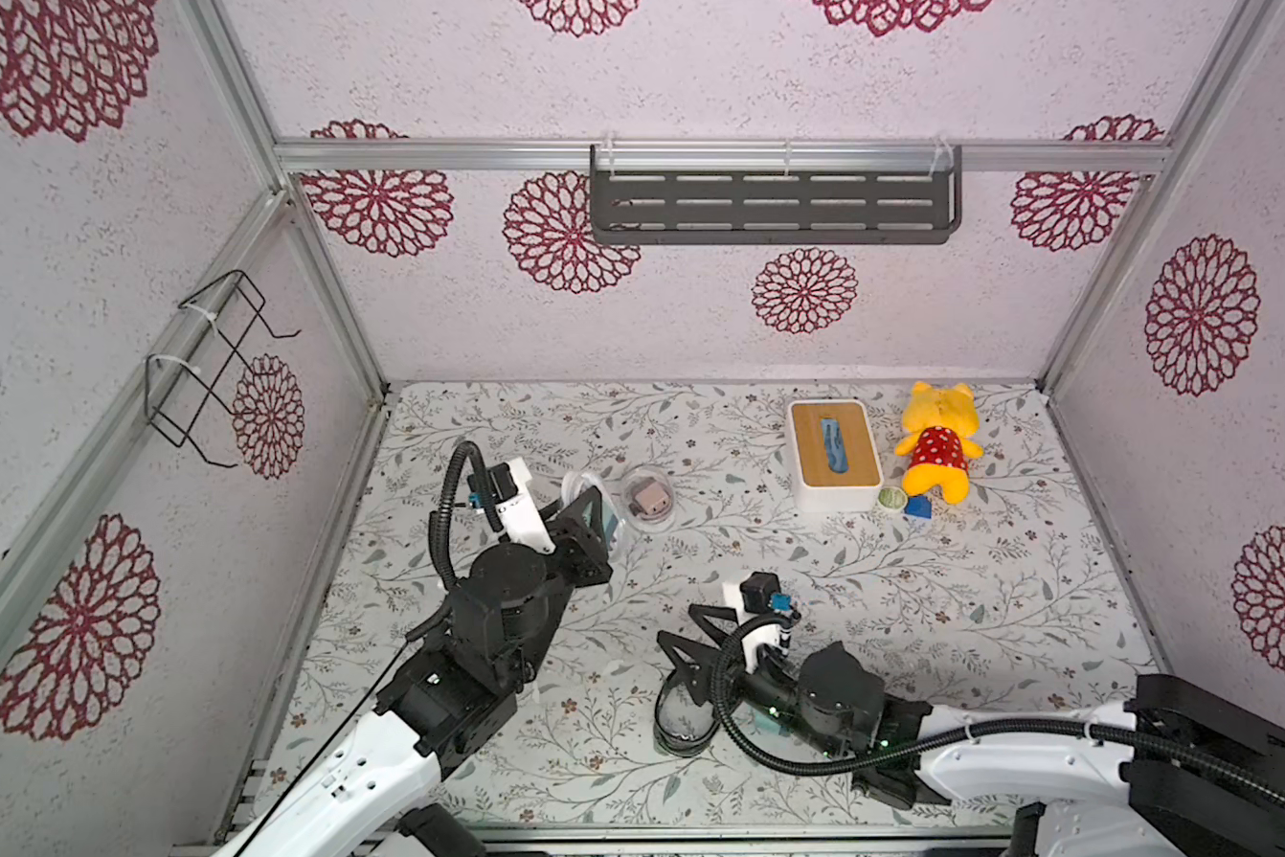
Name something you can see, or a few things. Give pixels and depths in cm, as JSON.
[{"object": "yellow plush bear toy", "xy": [940, 422], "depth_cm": 109.0}]
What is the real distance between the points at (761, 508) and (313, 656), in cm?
64.5
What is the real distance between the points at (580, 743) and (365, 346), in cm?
75.4
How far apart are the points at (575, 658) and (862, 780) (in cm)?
42.8
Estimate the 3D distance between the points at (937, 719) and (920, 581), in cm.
41.7
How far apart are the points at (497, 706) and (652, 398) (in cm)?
74.6
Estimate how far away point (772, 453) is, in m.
1.14
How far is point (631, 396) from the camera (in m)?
1.23
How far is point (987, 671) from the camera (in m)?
0.92
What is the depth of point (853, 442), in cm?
108.2
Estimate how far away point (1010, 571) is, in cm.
101.0
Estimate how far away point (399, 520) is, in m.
1.07
